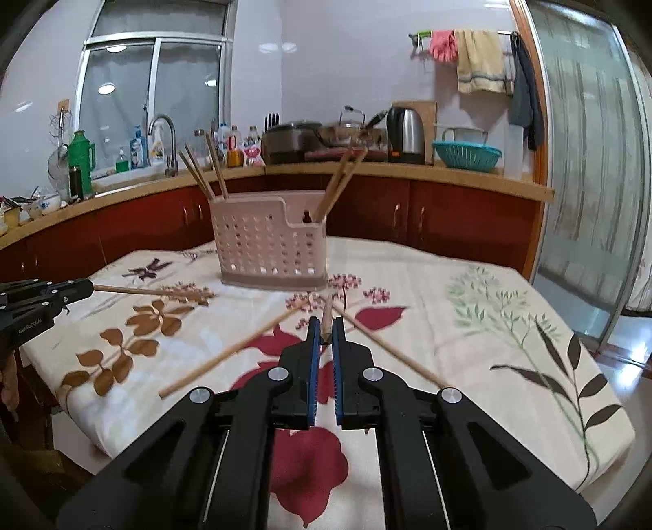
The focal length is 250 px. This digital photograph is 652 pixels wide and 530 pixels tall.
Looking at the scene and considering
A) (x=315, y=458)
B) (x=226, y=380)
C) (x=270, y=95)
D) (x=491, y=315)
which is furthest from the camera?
(x=270, y=95)

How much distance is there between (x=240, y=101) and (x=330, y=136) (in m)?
0.902

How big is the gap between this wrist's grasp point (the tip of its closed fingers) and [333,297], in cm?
24.3

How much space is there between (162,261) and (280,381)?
58.4 centimetres

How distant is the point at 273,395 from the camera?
68mm

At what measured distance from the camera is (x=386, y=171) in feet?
2.328

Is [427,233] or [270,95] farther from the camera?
[270,95]

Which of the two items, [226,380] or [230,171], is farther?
[230,171]

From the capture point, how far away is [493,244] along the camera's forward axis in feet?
1.885

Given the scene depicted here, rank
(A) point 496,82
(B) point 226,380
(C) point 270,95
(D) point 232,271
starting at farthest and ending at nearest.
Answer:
1. (C) point 270,95
2. (A) point 496,82
3. (D) point 232,271
4. (B) point 226,380

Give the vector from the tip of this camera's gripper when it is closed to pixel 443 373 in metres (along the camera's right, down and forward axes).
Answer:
(0.119, 0.077, 0.091)

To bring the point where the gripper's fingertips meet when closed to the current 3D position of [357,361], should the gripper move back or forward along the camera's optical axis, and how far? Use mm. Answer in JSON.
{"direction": "back", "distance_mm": 43}

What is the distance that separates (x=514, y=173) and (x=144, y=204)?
138.0 cm

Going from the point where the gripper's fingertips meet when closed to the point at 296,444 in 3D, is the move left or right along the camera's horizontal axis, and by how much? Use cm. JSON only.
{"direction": "left", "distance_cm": 2.5}

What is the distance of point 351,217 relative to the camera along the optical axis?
0.860 m

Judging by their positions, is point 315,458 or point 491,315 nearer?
point 315,458

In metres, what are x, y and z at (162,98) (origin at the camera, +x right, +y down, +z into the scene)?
(-1.099, -1.099, 1.140)

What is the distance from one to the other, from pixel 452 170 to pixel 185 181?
91.7cm

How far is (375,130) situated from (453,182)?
1.885 feet

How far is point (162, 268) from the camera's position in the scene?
1.579 feet

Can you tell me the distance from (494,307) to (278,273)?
343 mm

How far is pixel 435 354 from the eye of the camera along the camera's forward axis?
24.7 centimetres

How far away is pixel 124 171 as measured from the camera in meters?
0.998

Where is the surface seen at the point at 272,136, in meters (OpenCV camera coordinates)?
(-0.287, -0.657, 1.176)

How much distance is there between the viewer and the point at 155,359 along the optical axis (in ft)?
0.762

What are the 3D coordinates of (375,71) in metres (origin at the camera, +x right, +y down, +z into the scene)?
(0.274, -1.091, 1.109)

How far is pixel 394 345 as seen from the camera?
26.8 cm
